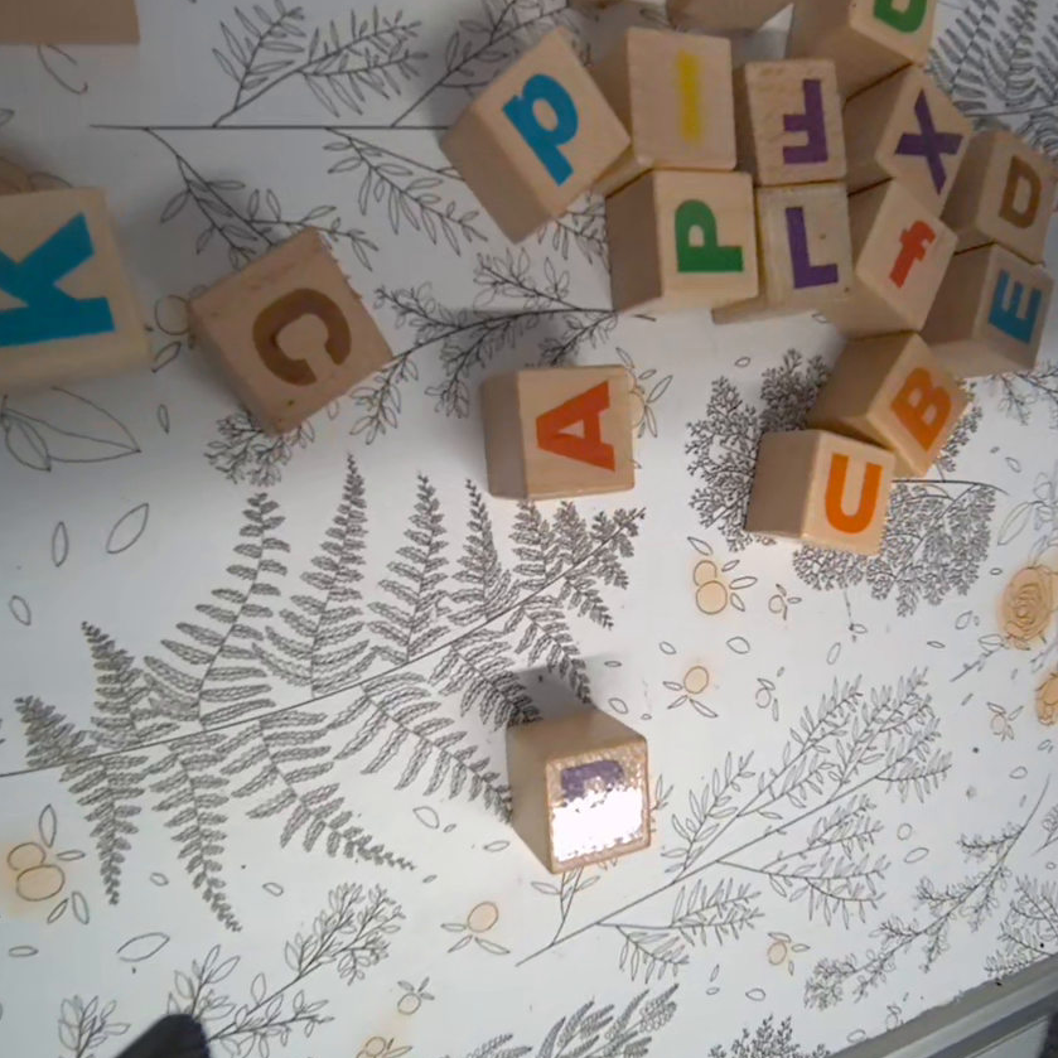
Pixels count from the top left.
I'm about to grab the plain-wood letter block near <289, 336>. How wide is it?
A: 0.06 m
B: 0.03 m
B
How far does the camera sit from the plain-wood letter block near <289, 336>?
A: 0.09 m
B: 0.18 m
B
